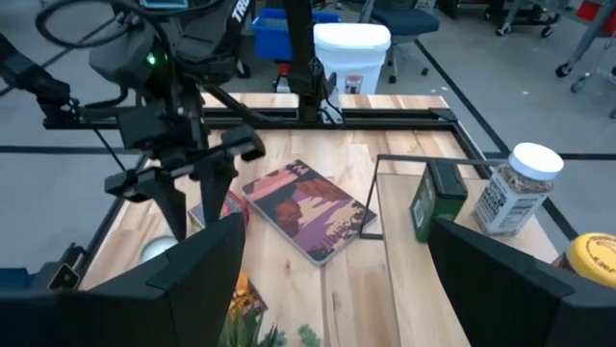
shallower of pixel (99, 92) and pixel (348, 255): Pixel (348, 255).
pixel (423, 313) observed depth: 296 millimetres.
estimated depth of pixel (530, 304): 64 millimetres.
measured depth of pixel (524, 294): 66 millimetres.
